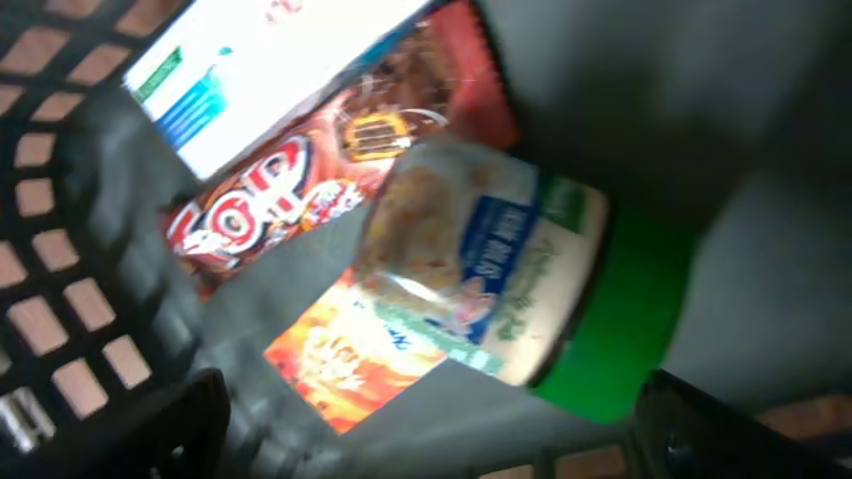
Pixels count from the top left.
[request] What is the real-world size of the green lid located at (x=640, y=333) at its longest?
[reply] Around 5.5 cm long.
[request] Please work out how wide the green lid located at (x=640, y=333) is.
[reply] Something like 2.2 cm.
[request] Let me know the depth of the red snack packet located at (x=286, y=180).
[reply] The red snack packet located at (x=286, y=180) sits about 17.4 cm away.
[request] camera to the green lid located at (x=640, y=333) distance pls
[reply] Somewhere near 10.5 cm.
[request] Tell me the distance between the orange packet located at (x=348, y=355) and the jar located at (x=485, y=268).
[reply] roughly 9.3 cm
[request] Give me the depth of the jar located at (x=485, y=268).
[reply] About 10.5 cm.
